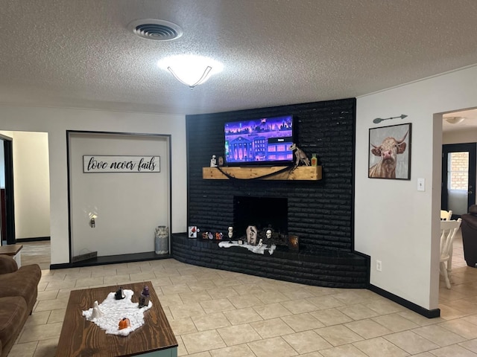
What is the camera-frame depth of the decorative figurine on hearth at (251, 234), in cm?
459.8
